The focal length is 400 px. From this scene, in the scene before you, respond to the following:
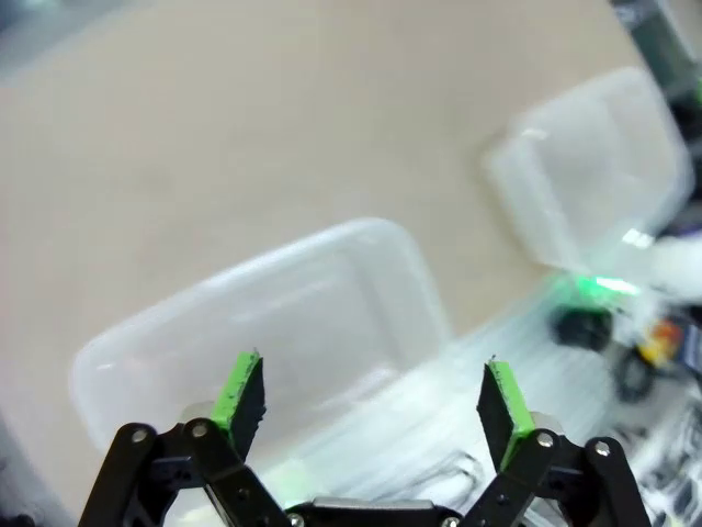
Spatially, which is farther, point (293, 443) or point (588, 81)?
point (588, 81)

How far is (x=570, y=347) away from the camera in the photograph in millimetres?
700

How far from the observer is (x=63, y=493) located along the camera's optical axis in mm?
344

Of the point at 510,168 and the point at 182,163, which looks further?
the point at 510,168

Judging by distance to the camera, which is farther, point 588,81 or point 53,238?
point 588,81

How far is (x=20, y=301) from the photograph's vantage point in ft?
1.146

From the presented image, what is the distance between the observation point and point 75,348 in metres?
0.366

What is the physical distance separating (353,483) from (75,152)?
620 mm

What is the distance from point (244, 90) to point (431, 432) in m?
0.582

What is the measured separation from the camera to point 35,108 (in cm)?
35.9

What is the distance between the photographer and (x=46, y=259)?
0.361 m

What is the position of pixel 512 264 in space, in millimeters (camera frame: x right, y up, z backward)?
(215, 7, -499)

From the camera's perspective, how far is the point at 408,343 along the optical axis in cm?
46.1

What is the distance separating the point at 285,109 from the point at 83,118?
0.821 ft

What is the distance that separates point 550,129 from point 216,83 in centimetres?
46.9

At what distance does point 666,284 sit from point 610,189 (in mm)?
195

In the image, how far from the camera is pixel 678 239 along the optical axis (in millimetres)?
515

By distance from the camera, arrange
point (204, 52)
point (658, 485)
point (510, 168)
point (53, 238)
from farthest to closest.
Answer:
point (658, 485)
point (510, 168)
point (204, 52)
point (53, 238)

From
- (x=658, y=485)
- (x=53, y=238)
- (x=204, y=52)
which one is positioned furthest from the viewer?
(x=658, y=485)

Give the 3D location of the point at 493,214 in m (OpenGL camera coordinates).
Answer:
(0.185, 0.071, -0.492)

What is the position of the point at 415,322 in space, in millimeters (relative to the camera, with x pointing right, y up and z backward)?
(76, -63, -464)

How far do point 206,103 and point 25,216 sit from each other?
10.23 inches

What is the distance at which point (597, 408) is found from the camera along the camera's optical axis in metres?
0.719
